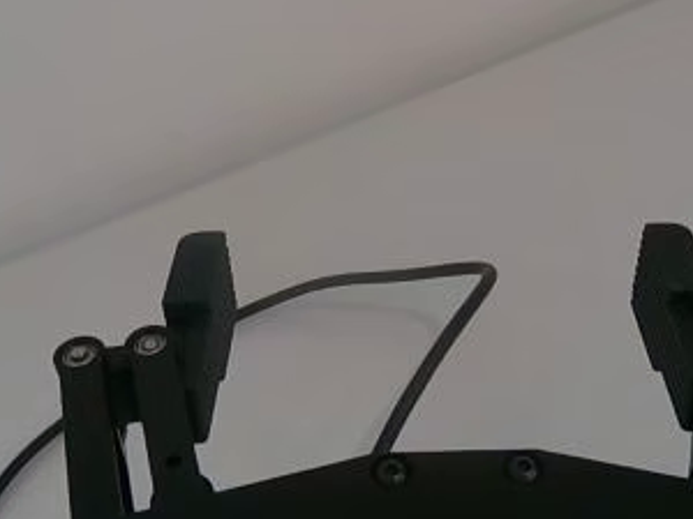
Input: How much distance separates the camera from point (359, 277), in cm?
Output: 41.3
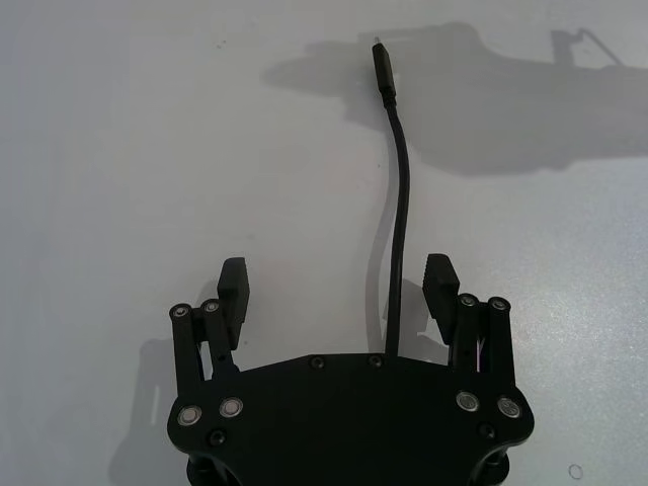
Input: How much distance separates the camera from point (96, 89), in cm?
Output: 21.9
